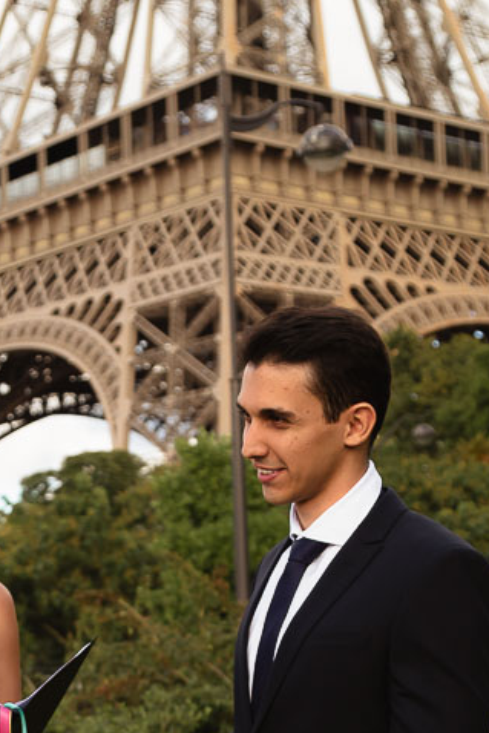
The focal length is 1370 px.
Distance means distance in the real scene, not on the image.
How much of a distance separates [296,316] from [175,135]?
89.6ft

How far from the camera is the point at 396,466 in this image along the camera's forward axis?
18079 millimetres

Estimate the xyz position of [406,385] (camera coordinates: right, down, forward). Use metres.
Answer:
(3.16, 0.39, 27.10)

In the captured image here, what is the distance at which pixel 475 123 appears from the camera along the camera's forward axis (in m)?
34.0

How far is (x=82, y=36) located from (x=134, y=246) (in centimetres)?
972

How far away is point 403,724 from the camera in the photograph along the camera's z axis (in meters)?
2.43

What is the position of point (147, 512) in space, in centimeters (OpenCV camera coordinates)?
(-114, 173, 1612)

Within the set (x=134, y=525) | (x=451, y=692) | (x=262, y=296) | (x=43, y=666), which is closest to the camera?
(x=451, y=692)

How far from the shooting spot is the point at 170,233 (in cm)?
2889

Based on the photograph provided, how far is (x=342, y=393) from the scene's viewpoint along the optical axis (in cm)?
276

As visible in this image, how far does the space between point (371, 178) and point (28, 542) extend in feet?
60.8

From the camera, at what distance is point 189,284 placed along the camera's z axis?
27208mm

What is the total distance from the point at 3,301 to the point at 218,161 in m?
7.05

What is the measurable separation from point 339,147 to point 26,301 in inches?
744

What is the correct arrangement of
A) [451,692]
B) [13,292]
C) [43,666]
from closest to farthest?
[451,692], [43,666], [13,292]

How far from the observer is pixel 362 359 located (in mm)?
2770

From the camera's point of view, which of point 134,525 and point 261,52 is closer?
point 134,525

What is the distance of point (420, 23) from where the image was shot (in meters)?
36.4

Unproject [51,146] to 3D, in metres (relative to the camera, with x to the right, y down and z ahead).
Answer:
(-4.67, -5.28, 33.52)

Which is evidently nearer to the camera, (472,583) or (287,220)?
(472,583)

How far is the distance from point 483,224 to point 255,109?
245 inches

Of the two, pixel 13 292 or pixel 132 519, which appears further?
pixel 13 292

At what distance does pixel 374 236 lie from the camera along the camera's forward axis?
3013 centimetres
